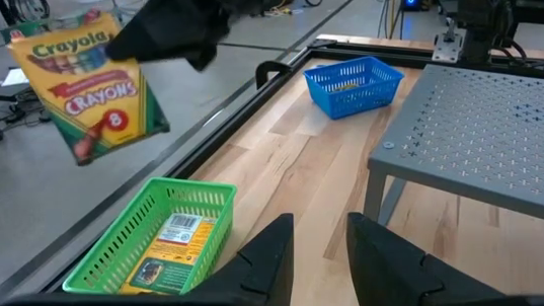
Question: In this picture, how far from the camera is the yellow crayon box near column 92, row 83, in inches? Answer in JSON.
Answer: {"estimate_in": 10.1}

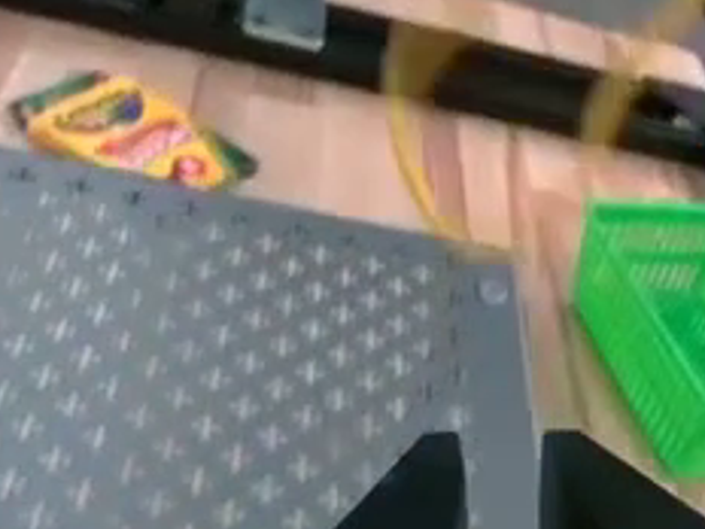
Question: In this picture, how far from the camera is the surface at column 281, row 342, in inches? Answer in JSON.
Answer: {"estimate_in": 10.5}

